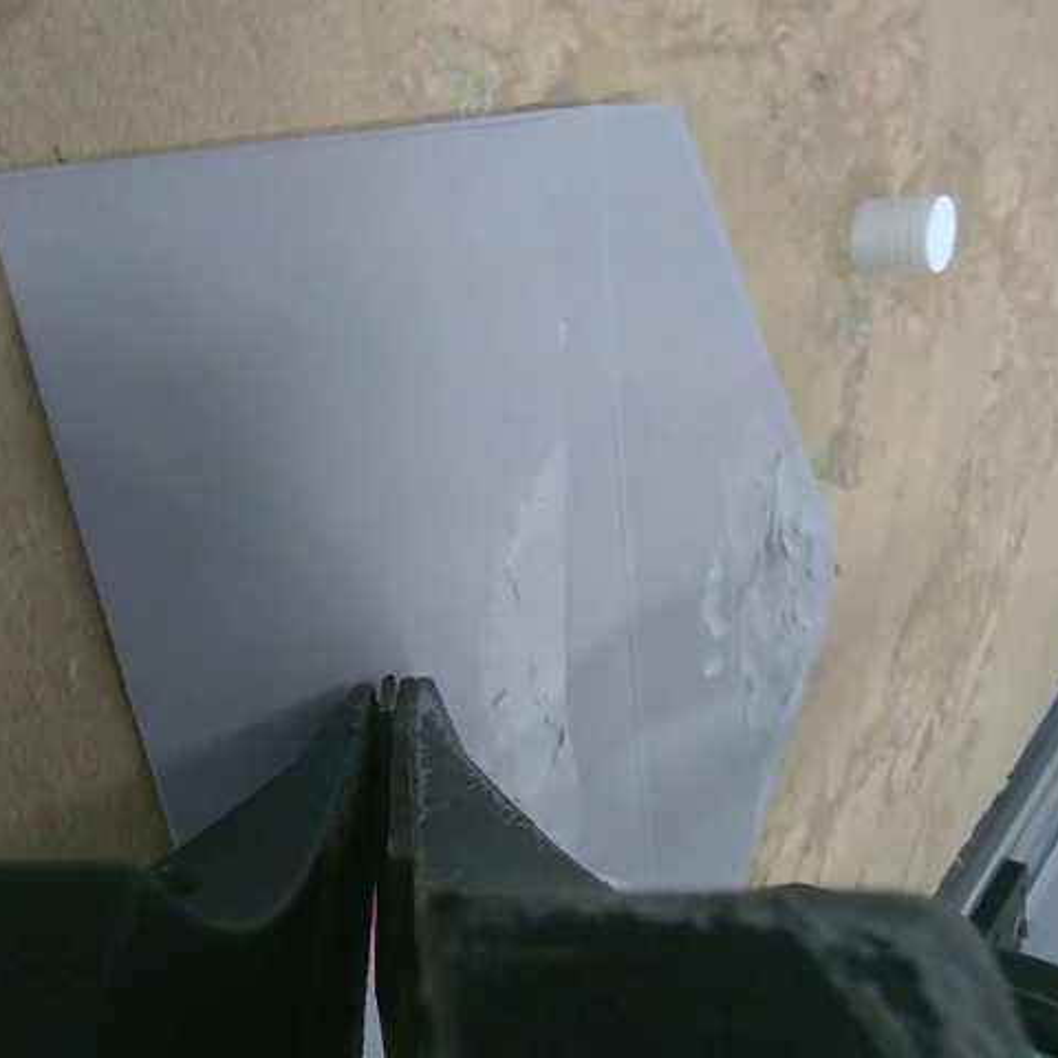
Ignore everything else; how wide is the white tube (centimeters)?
2.6
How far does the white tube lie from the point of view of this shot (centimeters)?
24.5
